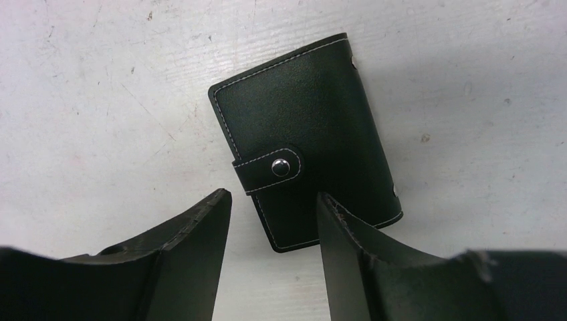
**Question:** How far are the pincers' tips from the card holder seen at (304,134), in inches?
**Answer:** 1.4

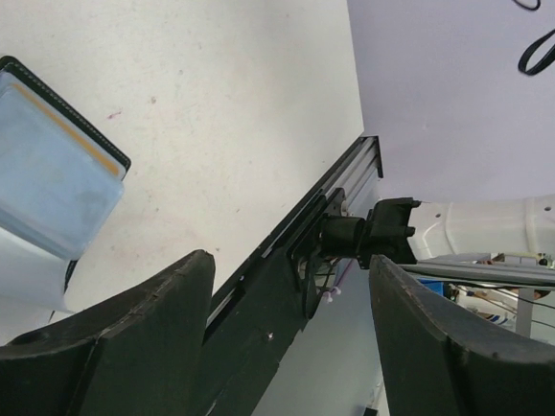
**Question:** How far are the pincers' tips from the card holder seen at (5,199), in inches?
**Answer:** 7.2

